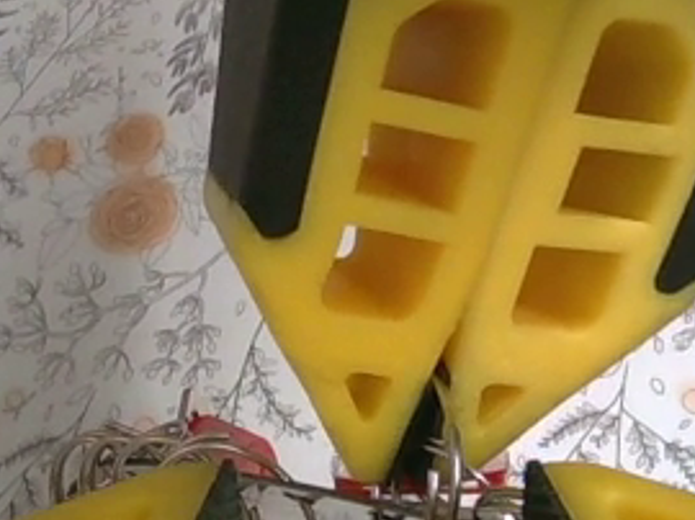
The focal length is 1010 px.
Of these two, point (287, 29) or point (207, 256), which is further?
point (207, 256)

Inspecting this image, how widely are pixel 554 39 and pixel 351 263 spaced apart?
3.4 centimetres

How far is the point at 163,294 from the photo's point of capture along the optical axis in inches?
16.30

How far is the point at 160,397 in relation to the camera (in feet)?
1.288

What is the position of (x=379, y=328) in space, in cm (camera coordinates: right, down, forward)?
(0.3, 0.7, 10.5)

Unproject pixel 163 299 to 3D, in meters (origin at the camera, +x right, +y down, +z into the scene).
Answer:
(-0.074, 0.015, 0.413)

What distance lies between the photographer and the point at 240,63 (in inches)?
3.84

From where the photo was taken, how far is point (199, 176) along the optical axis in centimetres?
44.2

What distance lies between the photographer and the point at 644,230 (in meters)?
0.103

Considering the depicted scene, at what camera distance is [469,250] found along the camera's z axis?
10.2 centimetres

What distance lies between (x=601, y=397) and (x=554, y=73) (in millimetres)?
294

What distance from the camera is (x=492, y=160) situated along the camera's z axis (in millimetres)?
97

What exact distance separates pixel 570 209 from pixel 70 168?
1.246 ft

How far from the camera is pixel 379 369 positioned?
108 mm

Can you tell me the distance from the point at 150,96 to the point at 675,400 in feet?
0.871

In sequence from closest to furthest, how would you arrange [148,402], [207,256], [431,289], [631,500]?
[631,500], [431,289], [148,402], [207,256]

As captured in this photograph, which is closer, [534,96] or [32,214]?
[534,96]

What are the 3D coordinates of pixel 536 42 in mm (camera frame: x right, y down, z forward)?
(18, -20, 92)

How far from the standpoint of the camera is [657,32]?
93 mm

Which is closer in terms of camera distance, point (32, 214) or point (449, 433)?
point (449, 433)

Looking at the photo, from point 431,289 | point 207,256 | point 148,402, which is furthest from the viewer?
point 207,256

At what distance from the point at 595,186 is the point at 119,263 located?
1.118ft
